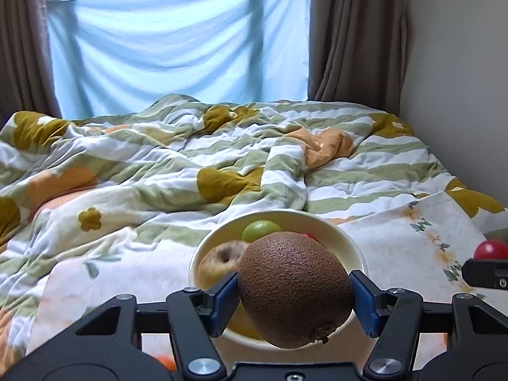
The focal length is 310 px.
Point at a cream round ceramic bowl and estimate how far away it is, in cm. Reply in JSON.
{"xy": [348, 343], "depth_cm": 29.6}
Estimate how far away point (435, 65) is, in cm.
105.4
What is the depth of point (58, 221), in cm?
60.0
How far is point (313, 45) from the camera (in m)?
1.271
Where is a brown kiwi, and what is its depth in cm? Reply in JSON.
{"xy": [295, 289], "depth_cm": 11.9}
